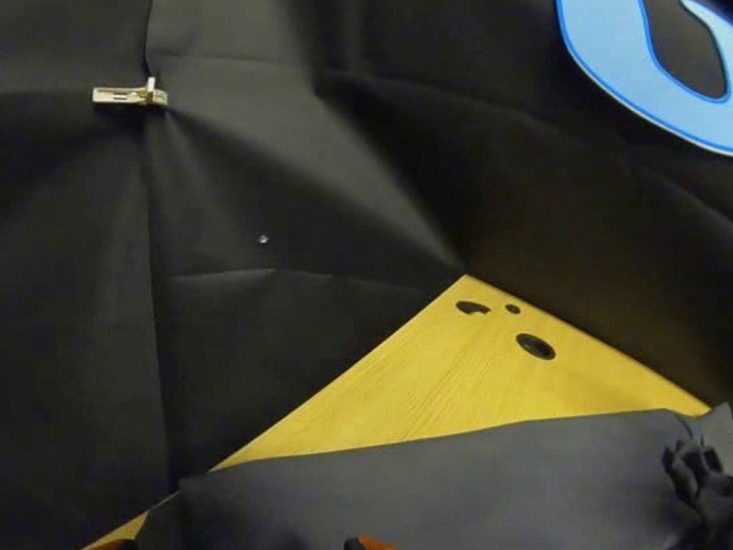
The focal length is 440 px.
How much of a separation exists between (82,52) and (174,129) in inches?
6.92

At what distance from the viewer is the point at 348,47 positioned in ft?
1.724

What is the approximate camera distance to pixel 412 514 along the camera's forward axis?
0.222 meters

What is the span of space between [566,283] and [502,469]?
1.224ft

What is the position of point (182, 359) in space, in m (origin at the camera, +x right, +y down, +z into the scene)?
(-0.257, 0.131, 0.549)

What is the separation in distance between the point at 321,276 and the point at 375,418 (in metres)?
0.350

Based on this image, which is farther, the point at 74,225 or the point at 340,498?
the point at 74,225

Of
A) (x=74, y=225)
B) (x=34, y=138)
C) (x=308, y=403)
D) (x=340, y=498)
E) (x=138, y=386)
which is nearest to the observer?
(x=340, y=498)

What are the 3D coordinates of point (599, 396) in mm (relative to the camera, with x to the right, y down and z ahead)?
(284, 137, 433)

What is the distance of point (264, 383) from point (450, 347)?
33.2cm

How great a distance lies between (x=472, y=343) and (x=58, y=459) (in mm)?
573

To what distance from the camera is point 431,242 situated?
0.640 meters

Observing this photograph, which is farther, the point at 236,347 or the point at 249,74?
the point at 236,347

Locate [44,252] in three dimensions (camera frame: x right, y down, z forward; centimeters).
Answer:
(-36.3, -4.9, 39.6)

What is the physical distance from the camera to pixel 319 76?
0.559m

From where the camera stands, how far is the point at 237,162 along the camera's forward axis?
0.546 metres

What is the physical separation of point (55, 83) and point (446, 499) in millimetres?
597

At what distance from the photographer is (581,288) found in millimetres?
560

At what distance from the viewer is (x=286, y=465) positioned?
230 millimetres

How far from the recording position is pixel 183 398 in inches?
21.96

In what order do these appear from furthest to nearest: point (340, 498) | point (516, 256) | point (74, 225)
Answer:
1. point (516, 256)
2. point (74, 225)
3. point (340, 498)

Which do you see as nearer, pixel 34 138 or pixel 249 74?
pixel 34 138

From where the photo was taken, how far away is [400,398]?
1.152 feet
